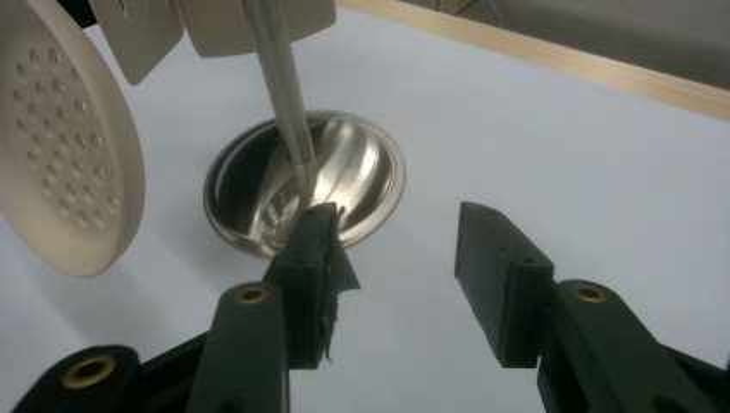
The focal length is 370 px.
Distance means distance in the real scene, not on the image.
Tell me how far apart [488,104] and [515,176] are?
85 mm

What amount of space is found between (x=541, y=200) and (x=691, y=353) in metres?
0.112

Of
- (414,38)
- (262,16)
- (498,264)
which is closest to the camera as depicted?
(498,264)

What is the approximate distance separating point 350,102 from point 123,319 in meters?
0.235

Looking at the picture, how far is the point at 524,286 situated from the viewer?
72 mm

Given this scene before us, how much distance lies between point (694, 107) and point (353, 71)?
0.303m

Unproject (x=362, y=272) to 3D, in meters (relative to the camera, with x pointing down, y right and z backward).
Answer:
(0.039, -0.001, -0.227)

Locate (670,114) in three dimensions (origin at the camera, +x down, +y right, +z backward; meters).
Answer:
(-0.076, 0.250, -0.302)

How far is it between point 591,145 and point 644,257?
3.88 inches

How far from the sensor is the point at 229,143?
0.300 metres

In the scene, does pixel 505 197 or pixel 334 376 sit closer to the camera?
pixel 334 376

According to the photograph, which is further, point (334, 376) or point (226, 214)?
point (226, 214)

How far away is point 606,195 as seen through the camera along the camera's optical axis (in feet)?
0.834

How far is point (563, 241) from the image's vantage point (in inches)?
9.20

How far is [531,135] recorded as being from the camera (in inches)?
11.61

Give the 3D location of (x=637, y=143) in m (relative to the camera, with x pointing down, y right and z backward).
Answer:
(-0.049, 0.210, -0.283)

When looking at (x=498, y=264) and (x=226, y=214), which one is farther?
(x=226, y=214)

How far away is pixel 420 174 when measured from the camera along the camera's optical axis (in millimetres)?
275

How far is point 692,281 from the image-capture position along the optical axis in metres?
0.212

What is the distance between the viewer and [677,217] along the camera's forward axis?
0.240m

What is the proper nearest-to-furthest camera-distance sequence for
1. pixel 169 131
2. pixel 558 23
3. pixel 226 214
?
pixel 226 214
pixel 169 131
pixel 558 23

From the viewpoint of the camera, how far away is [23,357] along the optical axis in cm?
20.6

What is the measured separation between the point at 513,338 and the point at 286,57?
182 mm
